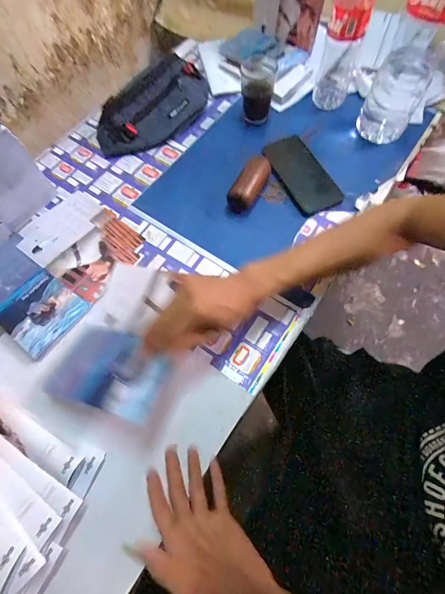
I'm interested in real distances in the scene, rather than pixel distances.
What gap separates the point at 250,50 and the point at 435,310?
3.678 ft

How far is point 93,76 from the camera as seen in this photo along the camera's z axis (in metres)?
0.667

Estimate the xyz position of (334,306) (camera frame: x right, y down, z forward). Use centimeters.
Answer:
(47.7, 3.8, 126.1)

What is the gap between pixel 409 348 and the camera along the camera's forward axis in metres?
1.188

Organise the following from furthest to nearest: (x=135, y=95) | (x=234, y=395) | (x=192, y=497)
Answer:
(x=135, y=95) → (x=234, y=395) → (x=192, y=497)

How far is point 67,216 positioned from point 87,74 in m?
0.380

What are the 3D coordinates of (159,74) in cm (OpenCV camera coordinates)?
(-12.1, -42.8, 57.1)

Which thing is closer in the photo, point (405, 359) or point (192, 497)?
point (192, 497)

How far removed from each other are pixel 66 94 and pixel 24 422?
0.658 meters

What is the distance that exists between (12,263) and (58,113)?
1.253ft

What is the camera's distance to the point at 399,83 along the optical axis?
47.0 cm

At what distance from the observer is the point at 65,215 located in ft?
1.697

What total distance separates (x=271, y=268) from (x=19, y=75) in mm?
616

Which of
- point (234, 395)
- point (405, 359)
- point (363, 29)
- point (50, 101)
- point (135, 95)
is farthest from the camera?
point (405, 359)

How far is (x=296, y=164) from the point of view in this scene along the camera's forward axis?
52.7 centimetres

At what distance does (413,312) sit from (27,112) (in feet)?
4.532

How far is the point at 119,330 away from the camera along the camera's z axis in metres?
0.413

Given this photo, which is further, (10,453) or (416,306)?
(416,306)

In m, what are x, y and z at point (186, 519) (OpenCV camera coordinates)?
(-0.037, 0.233, 0.311)

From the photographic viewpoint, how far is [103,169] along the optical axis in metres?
0.566

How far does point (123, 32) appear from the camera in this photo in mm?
692

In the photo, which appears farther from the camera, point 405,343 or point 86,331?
point 405,343

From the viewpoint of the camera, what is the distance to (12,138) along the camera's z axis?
0.435 meters
